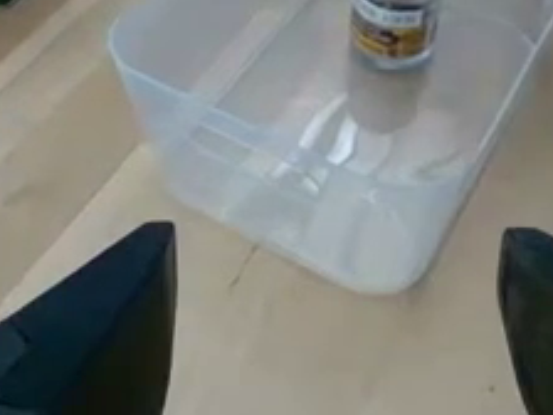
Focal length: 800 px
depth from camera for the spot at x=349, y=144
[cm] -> About 36.2 centimetres
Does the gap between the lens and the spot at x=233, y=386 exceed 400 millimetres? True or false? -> False
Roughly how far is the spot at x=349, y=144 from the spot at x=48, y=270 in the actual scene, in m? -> About 0.142 metres
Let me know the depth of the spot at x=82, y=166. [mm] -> About 356 millimetres
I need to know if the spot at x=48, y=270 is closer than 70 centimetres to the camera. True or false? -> True
